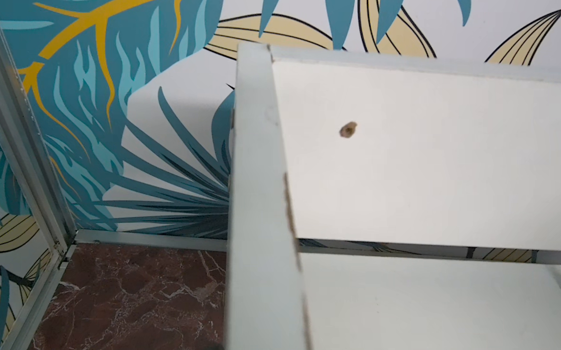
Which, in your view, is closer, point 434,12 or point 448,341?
point 448,341

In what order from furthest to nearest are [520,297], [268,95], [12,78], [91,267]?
1. [91,267]
2. [12,78]
3. [520,297]
4. [268,95]

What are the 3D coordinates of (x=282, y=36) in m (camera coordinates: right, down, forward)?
(0.000, -0.135, 0.337)

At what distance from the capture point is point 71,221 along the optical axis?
1.536ft

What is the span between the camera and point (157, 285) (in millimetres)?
421

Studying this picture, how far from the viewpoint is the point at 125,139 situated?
39.3cm

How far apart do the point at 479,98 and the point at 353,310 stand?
0.352 ft

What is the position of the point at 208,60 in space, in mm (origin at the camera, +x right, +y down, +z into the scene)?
(-80, -117, 343)

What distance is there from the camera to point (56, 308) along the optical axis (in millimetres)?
374

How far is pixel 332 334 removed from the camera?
0.159 m

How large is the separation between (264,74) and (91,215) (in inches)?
19.07

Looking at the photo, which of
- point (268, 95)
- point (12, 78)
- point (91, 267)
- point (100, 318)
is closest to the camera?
point (268, 95)

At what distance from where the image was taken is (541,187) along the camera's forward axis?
0.500 ft

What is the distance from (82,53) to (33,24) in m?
0.051

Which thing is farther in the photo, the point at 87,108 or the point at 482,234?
the point at 87,108

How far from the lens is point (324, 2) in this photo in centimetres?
32.2

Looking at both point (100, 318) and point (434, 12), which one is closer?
point (434, 12)

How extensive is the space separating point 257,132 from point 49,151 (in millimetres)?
442

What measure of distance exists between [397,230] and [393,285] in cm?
4.0

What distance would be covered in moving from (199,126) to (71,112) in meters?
0.156

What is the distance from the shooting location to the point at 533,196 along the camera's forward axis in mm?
156

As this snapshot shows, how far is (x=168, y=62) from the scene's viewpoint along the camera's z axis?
1.115 ft

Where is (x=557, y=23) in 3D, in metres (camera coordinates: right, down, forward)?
(0.274, -0.143, 0.359)
